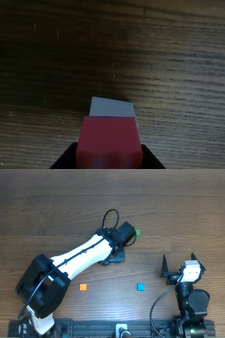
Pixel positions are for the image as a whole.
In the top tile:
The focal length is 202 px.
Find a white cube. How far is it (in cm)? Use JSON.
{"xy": [111, 109], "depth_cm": 11.8}
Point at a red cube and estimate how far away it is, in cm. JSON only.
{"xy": [109, 141], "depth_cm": 8.1}
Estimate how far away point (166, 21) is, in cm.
11.1
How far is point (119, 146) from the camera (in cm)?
7.9
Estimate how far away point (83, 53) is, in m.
0.117
